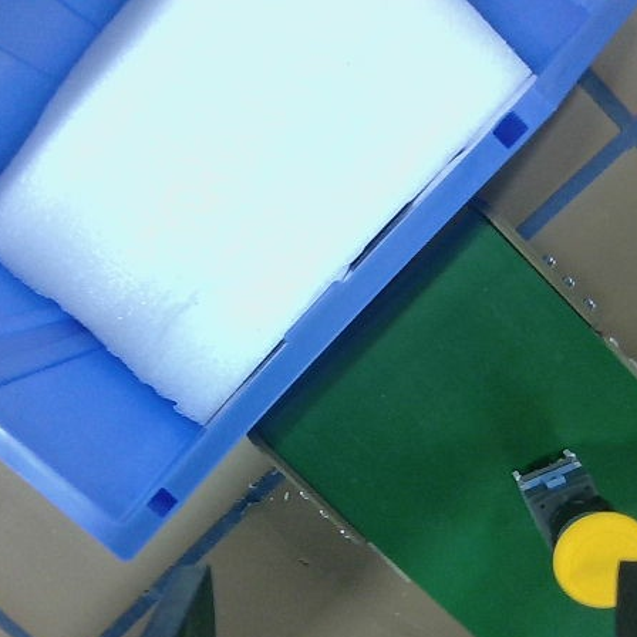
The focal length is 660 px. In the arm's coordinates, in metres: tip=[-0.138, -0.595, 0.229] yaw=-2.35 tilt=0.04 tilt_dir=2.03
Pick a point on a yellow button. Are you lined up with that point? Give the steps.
Yellow button: pixel (602, 539)
Where the gripper would land: (389, 420)
Gap right in the image ~ 0.073 m
Gap up in the image ~ -0.024 m
Image right, in the arm's axes = (cos(yaw), sin(yaw)) = (cos(-2.35), sin(-2.35)) = (-0.703, -0.711)
Image up, in the arm's axes = (-sin(yaw), cos(yaw)) = (0.711, -0.703)
Move = gap right * image right + gap up * image up = 0.073 * (-0.703, -0.711) + (-0.024) * (0.711, -0.703) = (-0.068, -0.035) m
Goal = tip + move = (-0.138, -0.595) + (-0.068, -0.035) = (-0.206, -0.630) m
Length of the move = sqrt((-0.068)**2 + (-0.035)**2) = 0.076 m
Lined up (within 0.02 m)? 0.076 >= 0.02, so no
